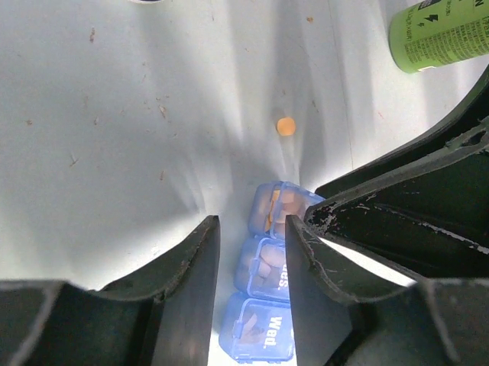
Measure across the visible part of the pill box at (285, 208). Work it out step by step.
True size ≈ 2.8 cm
Edges: (278, 239), (292, 184)
Size in pixels = sqrt((292 - 278)^2 + (239 - 184)^2) = 57 px
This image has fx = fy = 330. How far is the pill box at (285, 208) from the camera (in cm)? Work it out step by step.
Distance = focal length * true size / size in pixels = 330 * 2.8 / 57 = 16.2 cm
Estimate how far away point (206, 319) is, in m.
0.116
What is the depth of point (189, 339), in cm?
8.7
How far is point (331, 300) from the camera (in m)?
0.063
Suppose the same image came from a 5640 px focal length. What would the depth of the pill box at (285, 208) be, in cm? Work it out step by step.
Distance = focal length * true size / size in pixels = 5640 * 2.8 / 57 = 277.1 cm
